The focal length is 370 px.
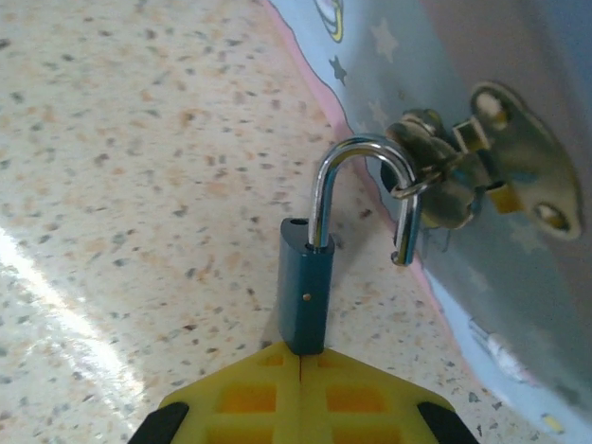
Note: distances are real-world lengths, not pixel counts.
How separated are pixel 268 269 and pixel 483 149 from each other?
6.6 cm

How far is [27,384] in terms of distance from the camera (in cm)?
9.7

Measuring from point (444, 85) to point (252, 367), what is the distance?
0.211ft

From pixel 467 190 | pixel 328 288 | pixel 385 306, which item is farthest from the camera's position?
pixel 385 306

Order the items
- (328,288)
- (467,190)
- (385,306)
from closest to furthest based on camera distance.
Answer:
(467,190) < (328,288) < (385,306)

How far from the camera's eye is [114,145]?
3.81 inches

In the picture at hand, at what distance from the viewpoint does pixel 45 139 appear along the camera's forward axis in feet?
0.308

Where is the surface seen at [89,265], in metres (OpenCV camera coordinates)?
(-0.055, 0.012, 0.098)

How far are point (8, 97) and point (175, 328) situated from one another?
0.073 m

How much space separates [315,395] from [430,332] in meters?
0.063

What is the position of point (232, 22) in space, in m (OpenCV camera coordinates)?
(-0.017, -0.054, 0.100)

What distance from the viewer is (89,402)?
0.328 ft

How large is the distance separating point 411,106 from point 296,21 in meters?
0.046

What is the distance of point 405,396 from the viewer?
0.065 meters

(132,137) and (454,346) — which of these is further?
(454,346)

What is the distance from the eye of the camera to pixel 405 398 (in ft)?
0.211

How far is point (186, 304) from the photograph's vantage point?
103mm

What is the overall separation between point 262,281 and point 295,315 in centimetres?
2.3

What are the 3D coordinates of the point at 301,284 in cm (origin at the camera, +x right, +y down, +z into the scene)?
(0.1, 1.4, 8.4)

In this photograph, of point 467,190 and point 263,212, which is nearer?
point 467,190

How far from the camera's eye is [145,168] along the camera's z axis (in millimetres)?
99

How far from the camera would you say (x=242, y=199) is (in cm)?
10.4
